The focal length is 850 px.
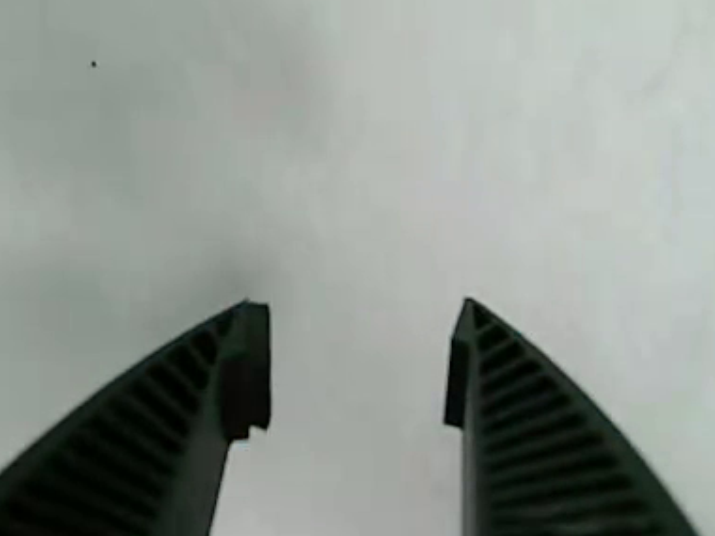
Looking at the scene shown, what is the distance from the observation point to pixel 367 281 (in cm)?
16.6

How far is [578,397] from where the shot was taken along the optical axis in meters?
0.109

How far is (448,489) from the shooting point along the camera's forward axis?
0.586ft

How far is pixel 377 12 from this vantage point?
0.489 ft

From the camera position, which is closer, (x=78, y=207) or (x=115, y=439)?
(x=115, y=439)

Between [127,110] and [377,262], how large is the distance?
0.056 meters

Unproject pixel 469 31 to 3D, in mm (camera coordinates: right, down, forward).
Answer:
(20, -42, 149)

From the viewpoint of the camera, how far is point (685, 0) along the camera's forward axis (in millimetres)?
145

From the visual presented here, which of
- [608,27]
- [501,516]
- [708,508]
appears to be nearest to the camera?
[501,516]

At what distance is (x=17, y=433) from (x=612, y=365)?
0.124m

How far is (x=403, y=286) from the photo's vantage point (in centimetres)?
16.5

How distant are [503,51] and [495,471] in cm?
8.1

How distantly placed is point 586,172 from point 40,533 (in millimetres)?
110

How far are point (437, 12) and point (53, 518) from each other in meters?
0.104

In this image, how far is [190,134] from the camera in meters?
0.158

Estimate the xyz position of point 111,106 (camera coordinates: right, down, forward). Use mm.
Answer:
(-47, -31, 158)

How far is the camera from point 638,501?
9.2 cm

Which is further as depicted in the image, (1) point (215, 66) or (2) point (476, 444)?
(1) point (215, 66)

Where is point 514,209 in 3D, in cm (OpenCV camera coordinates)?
(2.9, -1.1, 15.9)

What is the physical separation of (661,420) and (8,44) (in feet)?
0.472

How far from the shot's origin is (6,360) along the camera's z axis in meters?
0.177

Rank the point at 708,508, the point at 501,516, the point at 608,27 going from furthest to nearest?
the point at 708,508 > the point at 608,27 > the point at 501,516

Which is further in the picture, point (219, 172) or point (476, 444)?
point (219, 172)
